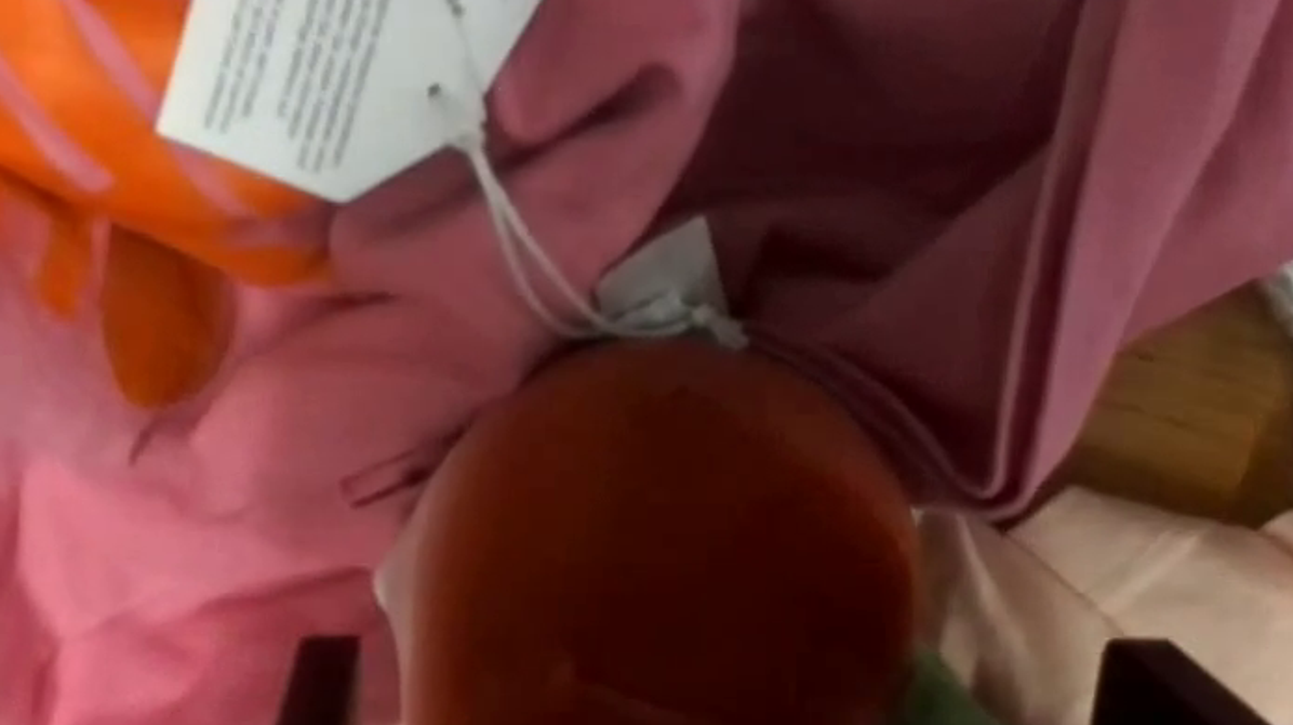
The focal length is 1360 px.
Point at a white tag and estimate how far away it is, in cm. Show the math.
Position in the image: (324, 54)
Opposite edges: (191, 4), (482, 108)
Size in the image = √((482 − 191)² + (108 − 4)²) = 309 px
Actual size ≈ 3.8 cm
Distance = focal length × actual size ÷ size in the image = 1360 × 3.8 ÷ 309 = 16.7 cm
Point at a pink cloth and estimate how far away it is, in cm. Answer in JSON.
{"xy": [1018, 73], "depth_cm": 20.4}
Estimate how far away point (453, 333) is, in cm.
19.1
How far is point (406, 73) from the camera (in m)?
0.168
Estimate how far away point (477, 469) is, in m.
0.176
